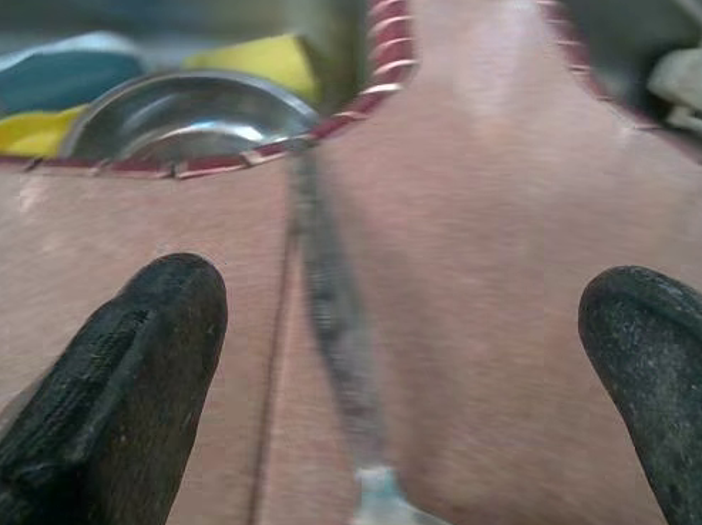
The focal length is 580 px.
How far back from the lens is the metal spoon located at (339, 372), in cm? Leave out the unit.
12.3
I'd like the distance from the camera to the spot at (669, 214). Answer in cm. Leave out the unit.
16.1
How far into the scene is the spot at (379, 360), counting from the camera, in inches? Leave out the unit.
5.0
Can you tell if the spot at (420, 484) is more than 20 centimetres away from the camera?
no
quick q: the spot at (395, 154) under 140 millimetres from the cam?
no
